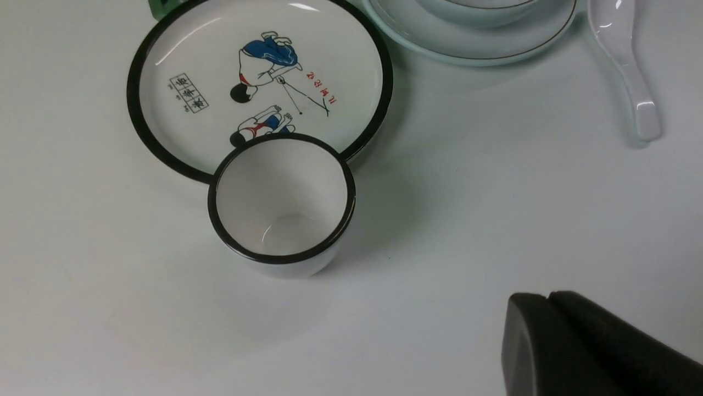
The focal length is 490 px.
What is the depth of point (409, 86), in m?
0.390
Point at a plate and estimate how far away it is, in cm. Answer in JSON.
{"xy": [252, 69], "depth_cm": 38.2}
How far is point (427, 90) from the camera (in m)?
0.389
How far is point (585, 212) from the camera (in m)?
0.347
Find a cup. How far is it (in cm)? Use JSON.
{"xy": [282, 196], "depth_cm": 31.1}
